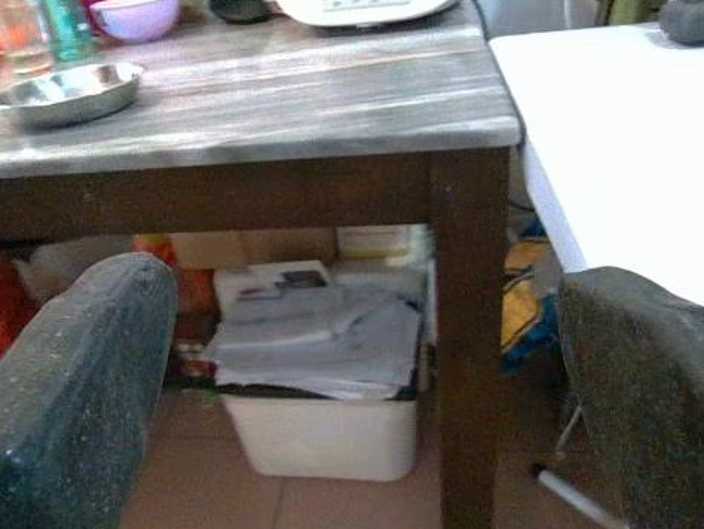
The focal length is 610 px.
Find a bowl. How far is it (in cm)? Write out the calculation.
Pixel: (140, 17)
Opposite edges: (100, 25), (179, 10)
Apparent span = √((179 − 100)² + (25 − 10)²) = 80 px
True span ≈ 12.3 cm
Distance from the camera = focal length × true span ÷ apparent span = 610 × 12.3 ÷ 80 = 93.8 cm
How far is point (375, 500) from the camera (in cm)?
99.5
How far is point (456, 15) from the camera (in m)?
0.803
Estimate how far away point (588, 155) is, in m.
0.381
